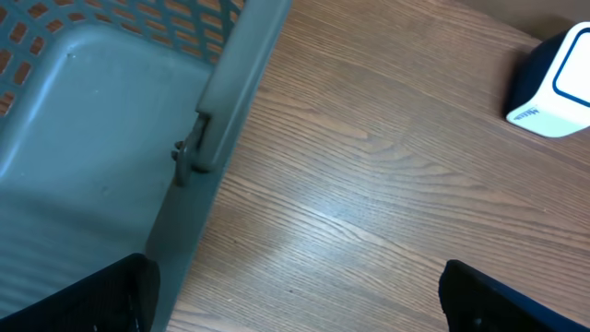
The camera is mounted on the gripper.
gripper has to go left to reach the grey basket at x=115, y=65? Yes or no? Yes
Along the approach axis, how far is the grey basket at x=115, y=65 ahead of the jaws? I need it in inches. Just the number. 12.7
